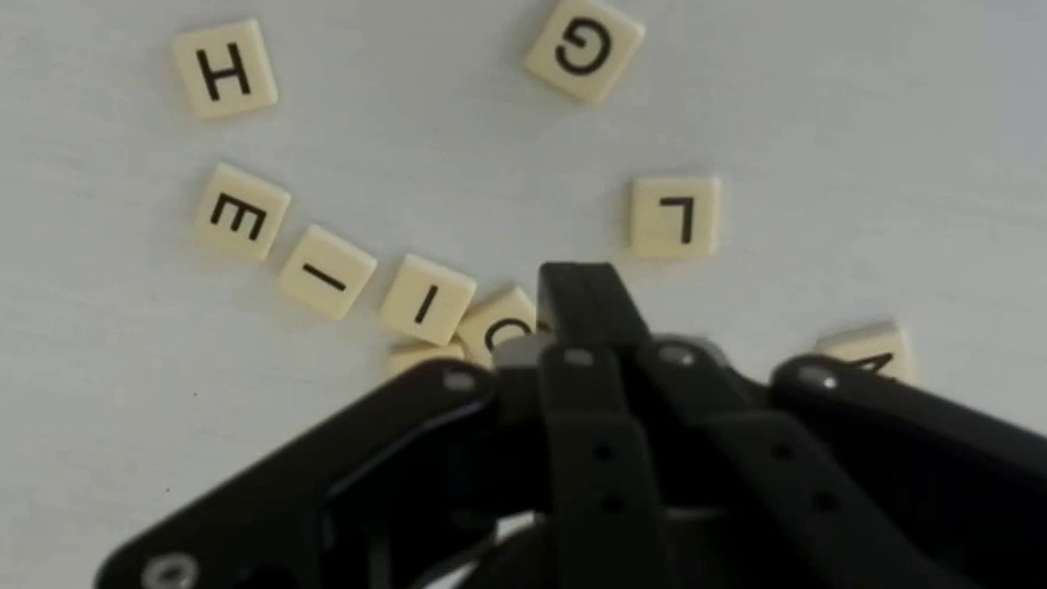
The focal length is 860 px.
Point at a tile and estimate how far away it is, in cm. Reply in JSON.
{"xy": [587, 42], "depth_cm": 17.7}
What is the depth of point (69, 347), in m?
0.217
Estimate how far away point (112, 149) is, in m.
0.194
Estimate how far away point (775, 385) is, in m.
0.124
